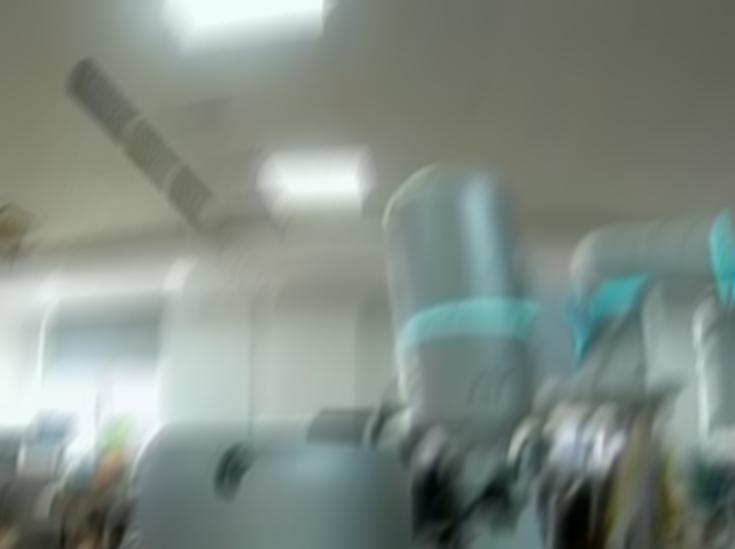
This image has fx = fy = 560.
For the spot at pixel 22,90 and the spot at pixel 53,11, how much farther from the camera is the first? ~0.41 metres
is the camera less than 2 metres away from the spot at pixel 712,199 No
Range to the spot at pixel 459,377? ~0.36 metres
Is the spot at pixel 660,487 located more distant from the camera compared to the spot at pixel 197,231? No
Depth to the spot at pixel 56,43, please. ~1.99 metres
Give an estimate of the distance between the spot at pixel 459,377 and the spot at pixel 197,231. ~4.08 metres
